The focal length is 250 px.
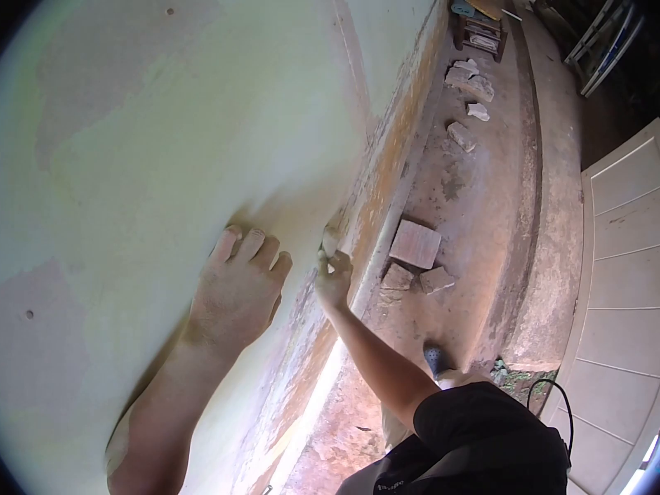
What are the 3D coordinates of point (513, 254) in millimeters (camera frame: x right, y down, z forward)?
(1069, 35, 1199)

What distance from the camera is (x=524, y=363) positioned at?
39.74 inches

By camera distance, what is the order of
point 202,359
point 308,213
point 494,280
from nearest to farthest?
point 202,359 → point 308,213 → point 494,280

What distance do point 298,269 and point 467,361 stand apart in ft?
3.774

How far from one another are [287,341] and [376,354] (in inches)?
9.40

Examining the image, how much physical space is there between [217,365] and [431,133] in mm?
1670

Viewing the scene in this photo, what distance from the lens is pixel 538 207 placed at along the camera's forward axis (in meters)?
1.178

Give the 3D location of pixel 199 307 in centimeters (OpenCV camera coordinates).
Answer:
(-12.6, 5.7, 21.6)

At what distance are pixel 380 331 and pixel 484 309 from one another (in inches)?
23.08

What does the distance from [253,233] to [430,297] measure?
3.878 ft

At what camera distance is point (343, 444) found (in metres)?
1.134

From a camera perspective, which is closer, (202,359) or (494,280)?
(202,359)

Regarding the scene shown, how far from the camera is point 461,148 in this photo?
4.458ft

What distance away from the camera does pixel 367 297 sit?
50.44 inches

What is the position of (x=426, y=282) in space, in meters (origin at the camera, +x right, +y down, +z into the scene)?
(0.476, 0.172, 1.185)

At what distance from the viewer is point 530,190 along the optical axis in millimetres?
1270

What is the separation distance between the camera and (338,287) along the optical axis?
1.615ft

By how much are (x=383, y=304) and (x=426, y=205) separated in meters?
0.606

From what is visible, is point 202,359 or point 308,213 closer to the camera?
point 202,359

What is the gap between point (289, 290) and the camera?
1.611 feet

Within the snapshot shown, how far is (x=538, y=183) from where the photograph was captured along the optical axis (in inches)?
48.15

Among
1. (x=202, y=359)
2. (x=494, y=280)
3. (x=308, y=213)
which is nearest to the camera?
(x=202, y=359)
